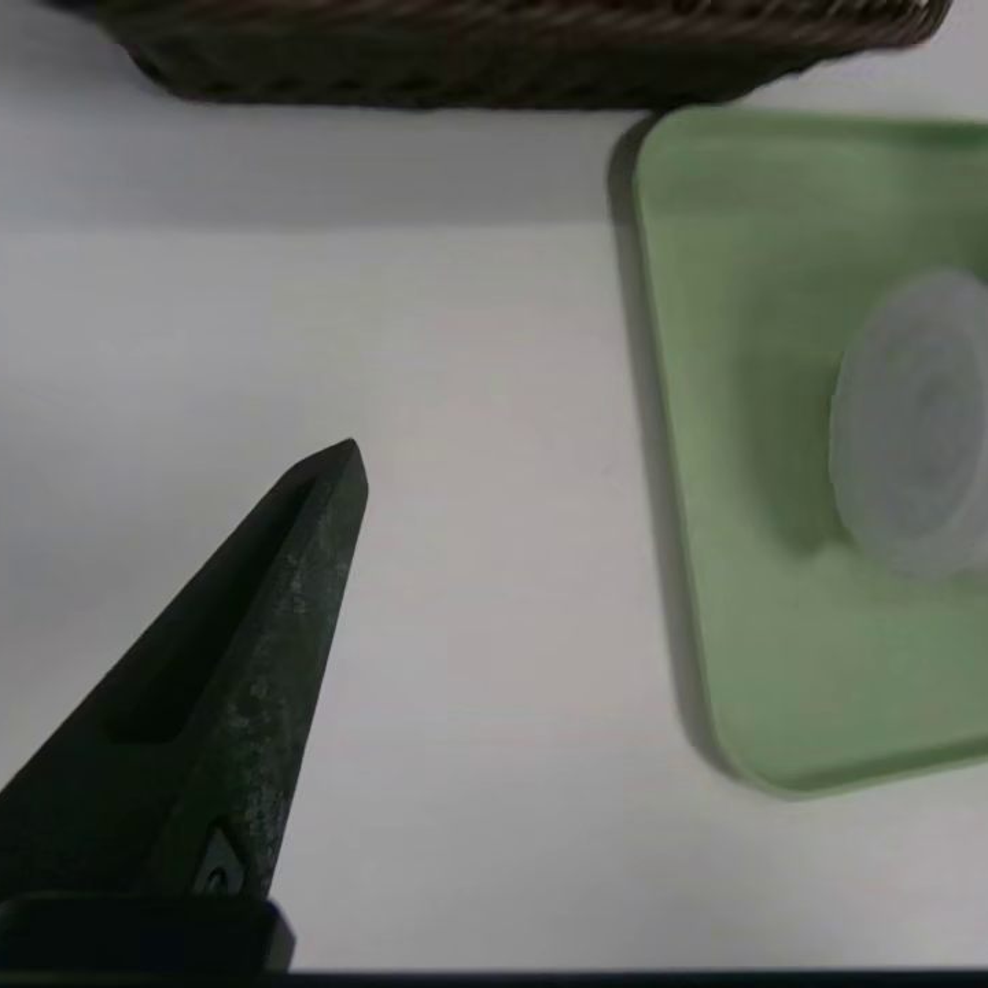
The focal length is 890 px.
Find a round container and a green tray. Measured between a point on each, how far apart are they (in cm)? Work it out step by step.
Round container: at (973, 386), depth ≈ 27.1 cm
Green tray: at (881, 677), depth ≈ 33.7 cm
Difference across the image ≈ 10.3 cm
Depth difference = 33.7 − 27.1 = 6.6 cm
Distance = √(difference across the image² + depth difference²) = √(10.3² + 6.6²) = 12.2 cm
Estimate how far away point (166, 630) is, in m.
0.086
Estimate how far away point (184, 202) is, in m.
0.306
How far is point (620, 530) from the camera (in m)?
0.323
